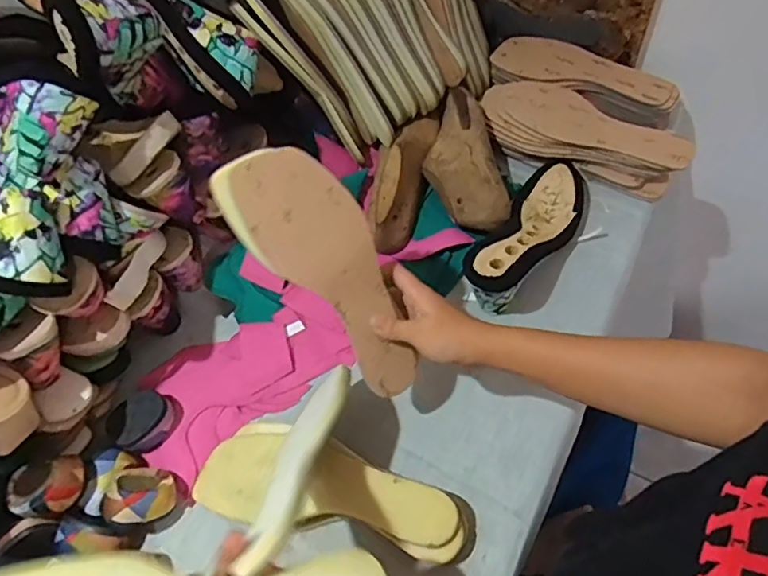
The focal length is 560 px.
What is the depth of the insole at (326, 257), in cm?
47.9
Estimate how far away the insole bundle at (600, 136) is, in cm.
73.9
